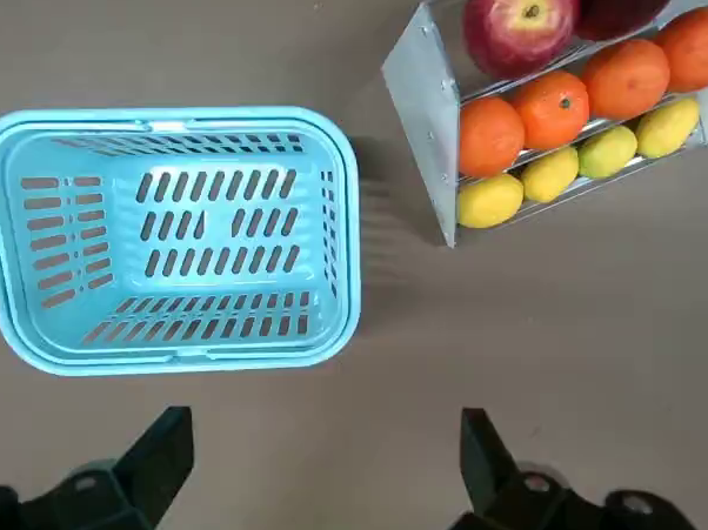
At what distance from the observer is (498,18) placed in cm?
31.6

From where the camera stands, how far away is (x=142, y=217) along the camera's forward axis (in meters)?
0.564

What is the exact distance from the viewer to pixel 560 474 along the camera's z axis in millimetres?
682

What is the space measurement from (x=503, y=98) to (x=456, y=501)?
0.568 meters

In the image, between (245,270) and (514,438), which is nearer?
(245,270)

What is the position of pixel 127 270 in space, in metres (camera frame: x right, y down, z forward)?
(-0.285, 0.007, 0.572)

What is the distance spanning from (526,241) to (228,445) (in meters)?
0.495

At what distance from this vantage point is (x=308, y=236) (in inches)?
22.89

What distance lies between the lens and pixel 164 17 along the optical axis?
52.3 cm

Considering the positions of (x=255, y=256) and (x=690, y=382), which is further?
(x=690, y=382)

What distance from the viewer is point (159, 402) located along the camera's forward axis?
613mm

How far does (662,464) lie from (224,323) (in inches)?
27.19

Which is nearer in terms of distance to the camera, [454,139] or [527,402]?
[454,139]

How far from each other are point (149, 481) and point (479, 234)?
1.777 ft

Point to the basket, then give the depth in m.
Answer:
[168,360], 0.419 m

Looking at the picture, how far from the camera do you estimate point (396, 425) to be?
645 mm

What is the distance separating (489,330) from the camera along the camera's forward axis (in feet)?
2.060

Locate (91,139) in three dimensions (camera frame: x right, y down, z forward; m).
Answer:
(-0.238, -0.114, 0.410)
